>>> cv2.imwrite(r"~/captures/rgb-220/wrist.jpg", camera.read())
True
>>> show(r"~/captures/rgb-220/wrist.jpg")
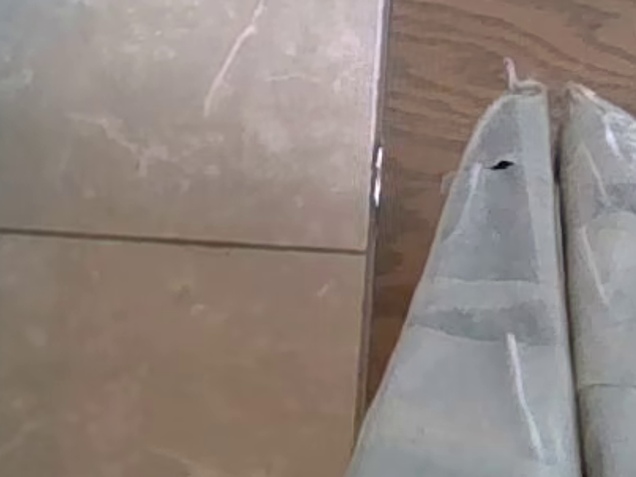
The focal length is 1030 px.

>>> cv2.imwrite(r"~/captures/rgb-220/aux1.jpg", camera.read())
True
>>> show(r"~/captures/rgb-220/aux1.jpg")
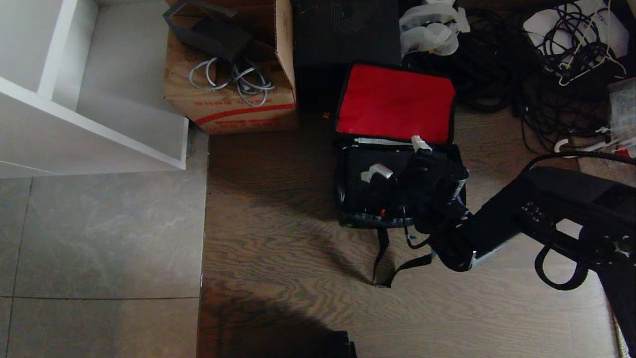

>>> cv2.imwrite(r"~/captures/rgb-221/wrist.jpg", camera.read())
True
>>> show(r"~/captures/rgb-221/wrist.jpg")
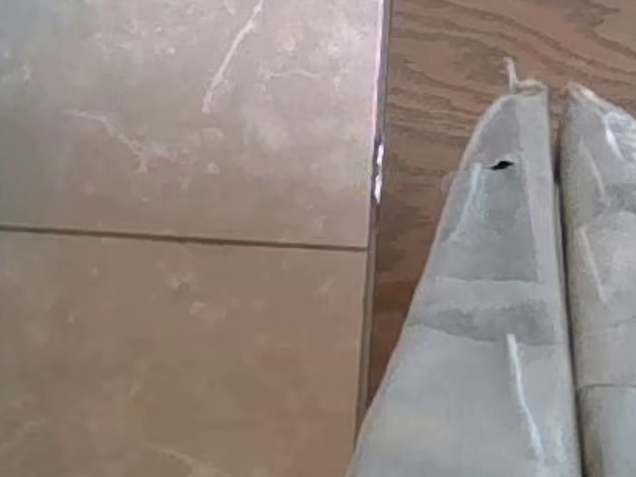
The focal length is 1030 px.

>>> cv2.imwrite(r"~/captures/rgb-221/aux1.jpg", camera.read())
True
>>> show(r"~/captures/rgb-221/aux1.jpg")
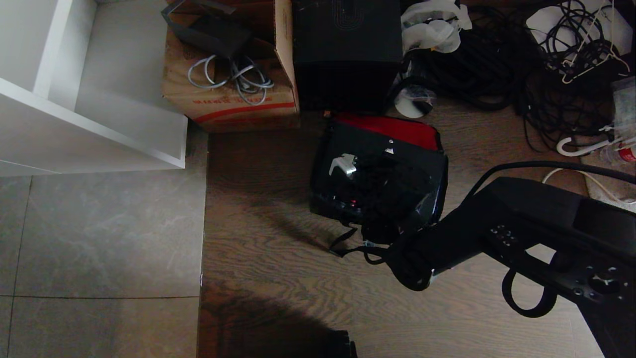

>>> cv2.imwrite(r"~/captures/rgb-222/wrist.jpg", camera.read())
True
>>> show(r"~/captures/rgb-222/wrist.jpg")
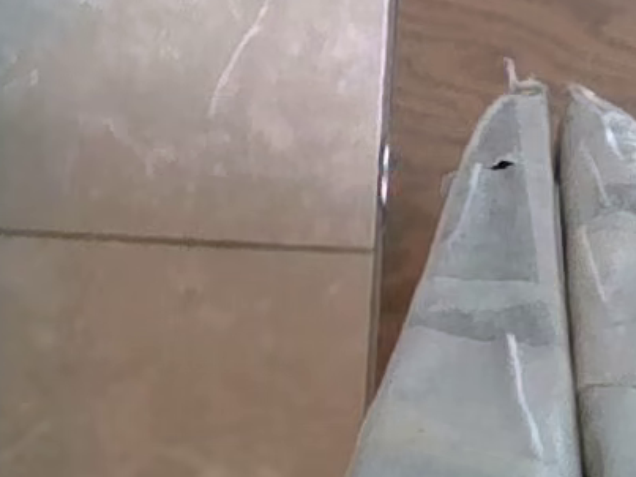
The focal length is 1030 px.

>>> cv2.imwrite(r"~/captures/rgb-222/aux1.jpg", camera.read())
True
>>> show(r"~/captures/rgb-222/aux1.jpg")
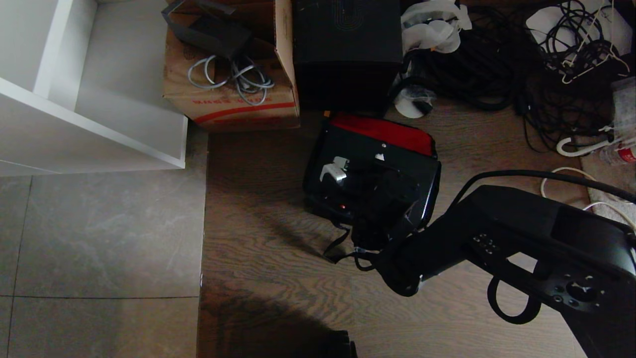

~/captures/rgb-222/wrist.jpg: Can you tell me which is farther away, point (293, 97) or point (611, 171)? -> point (293, 97)
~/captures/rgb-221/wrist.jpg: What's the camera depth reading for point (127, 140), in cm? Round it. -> 61 centimetres
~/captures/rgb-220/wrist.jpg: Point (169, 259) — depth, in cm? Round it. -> 61 centimetres
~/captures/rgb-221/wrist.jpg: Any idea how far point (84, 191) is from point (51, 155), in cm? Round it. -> 3 centimetres
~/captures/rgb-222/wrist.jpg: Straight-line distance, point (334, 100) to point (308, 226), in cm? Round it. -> 8 centimetres
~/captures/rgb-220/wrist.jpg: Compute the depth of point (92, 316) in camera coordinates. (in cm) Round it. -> 61 centimetres
